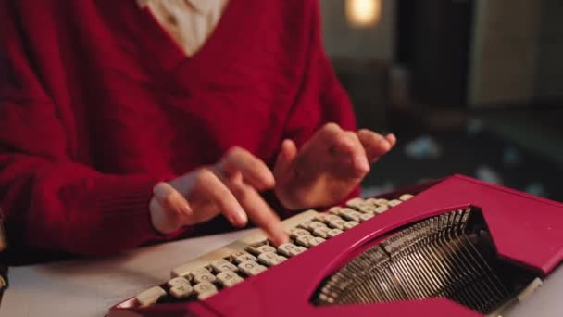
How much distance separates the camera from the typewriter keyboard at column 260, row 252?
I'd estimate 24.2 inches.
